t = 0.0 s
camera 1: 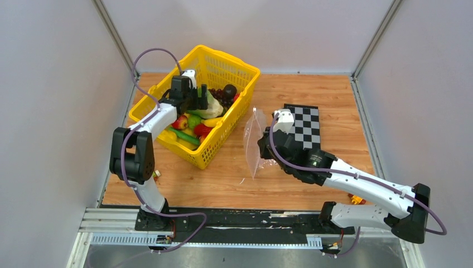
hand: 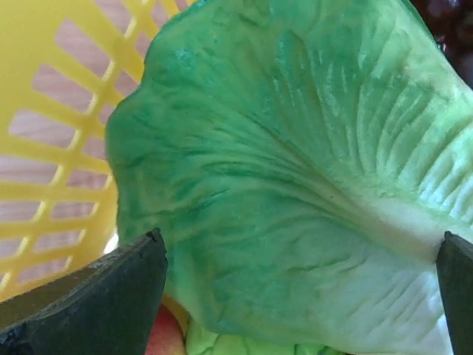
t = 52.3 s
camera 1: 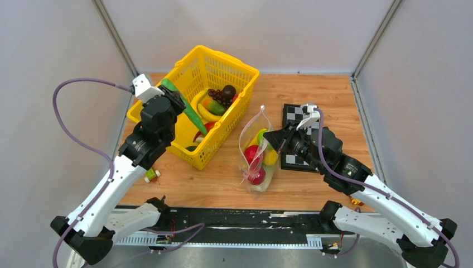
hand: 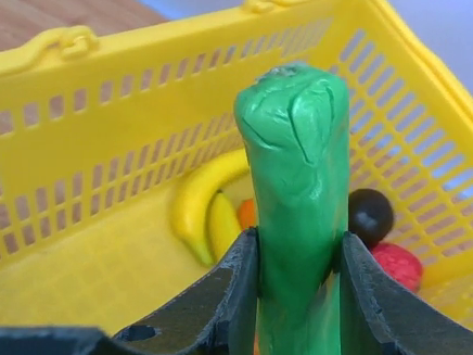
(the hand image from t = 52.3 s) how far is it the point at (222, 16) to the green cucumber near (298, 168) Approx. 26.0 centimetres
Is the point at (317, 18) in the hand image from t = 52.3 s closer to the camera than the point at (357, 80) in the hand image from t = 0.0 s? No
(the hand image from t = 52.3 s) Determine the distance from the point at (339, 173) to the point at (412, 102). Approx. 34.9 centimetres
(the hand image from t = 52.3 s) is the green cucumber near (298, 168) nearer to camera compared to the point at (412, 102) Yes
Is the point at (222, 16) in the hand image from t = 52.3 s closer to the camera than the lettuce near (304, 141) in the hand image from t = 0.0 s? No
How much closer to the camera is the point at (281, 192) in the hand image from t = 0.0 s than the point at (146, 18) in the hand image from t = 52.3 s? 51.7 centimetres
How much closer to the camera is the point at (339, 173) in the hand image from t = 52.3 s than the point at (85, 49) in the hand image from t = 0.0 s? 3.9 centimetres
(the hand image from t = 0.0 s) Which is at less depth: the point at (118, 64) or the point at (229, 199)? The point at (229, 199)
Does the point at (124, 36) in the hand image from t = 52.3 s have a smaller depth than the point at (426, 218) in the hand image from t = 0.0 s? No
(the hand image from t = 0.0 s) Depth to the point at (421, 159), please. Approx. 12.6 centimetres
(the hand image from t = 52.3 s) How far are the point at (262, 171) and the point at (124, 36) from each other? Approx. 21.8 centimetres
